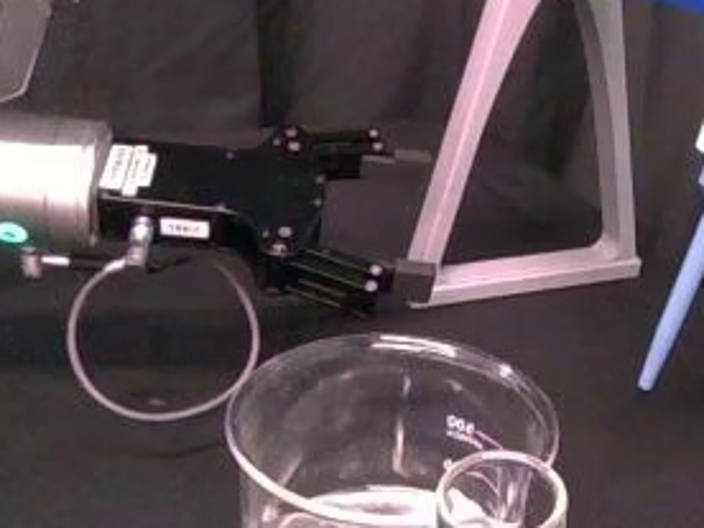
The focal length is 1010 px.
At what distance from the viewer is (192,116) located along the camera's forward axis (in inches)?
35.64

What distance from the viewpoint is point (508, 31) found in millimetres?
556

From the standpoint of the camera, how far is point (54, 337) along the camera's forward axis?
559mm

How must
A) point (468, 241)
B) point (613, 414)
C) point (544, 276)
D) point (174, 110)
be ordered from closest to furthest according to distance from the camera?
point (613, 414) → point (544, 276) → point (468, 241) → point (174, 110)

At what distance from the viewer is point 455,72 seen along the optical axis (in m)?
0.953

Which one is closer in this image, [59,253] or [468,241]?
[59,253]

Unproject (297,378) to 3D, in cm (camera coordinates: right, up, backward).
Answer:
(-1.7, -3.6, -31.4)

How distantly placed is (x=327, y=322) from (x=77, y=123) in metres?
0.205

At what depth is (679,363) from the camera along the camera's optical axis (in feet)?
1.858

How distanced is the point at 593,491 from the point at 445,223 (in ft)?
0.638

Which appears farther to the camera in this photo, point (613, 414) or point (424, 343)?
point (613, 414)

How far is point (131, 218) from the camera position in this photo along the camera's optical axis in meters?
0.444

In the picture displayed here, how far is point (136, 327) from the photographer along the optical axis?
57.1 cm

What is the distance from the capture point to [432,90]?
37.73 inches

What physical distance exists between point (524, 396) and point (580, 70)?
2.426 ft

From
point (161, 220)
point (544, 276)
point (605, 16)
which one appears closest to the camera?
point (161, 220)

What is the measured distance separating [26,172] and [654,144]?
2.377 ft

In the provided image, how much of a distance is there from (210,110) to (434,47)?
215 millimetres

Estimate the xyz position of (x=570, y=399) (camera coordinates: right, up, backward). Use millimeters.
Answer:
(118, -73, -534)

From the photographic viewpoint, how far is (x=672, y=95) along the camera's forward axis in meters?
0.977

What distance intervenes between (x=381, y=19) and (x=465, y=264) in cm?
35.1

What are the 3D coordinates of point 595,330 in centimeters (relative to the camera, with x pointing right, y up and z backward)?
(14.8, -4.0, -59.9)

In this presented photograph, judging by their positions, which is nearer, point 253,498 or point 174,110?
point 253,498
